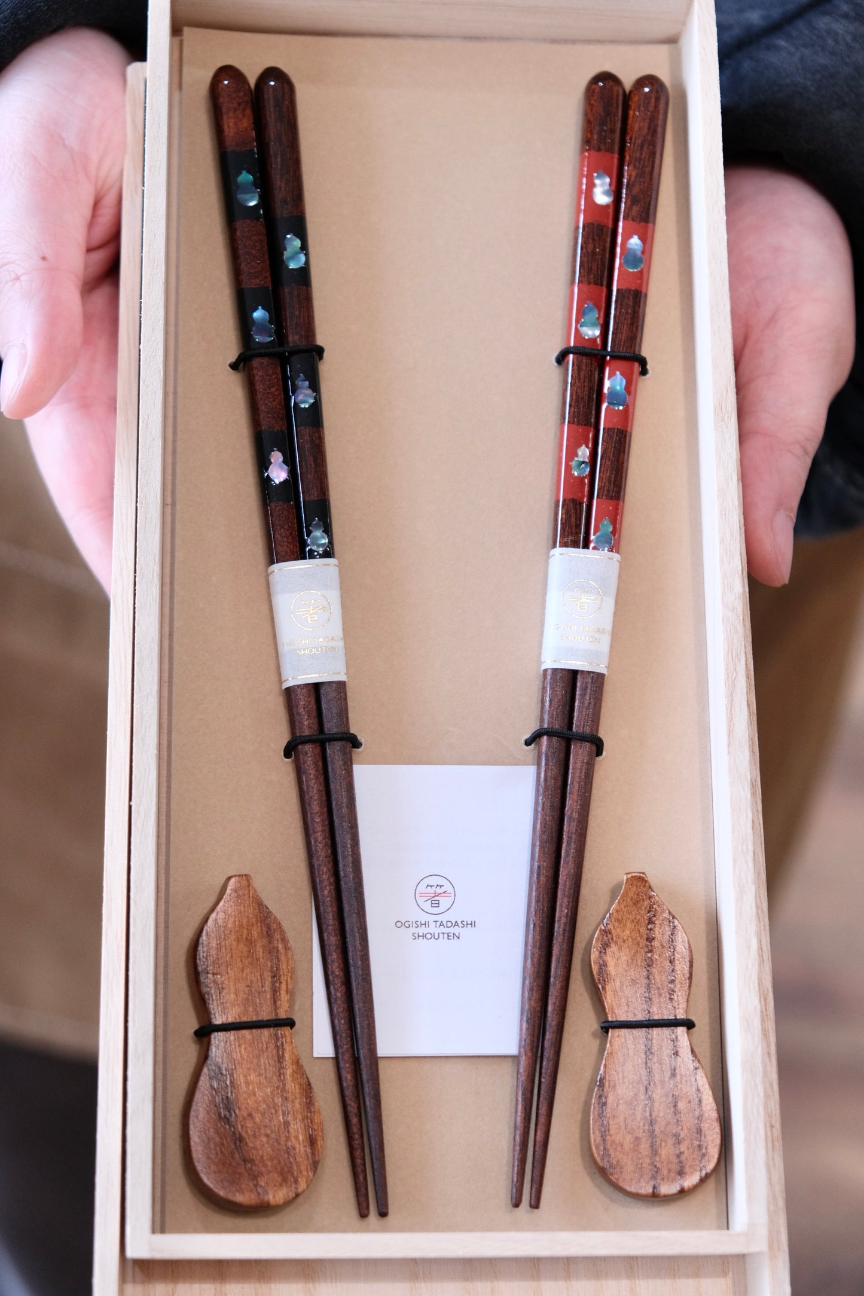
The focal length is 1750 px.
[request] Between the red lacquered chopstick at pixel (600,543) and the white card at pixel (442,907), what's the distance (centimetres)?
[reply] 7.9
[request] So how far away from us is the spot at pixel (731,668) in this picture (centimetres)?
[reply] 33.8
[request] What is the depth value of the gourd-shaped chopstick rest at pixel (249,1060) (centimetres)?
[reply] 32.3
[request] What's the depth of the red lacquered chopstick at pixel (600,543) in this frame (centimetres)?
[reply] 34.9
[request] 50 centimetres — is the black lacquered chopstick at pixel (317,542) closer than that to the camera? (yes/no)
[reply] yes
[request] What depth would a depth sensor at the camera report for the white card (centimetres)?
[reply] 34.0
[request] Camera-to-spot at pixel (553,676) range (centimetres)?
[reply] 34.5
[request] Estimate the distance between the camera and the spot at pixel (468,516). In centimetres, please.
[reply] 35.5
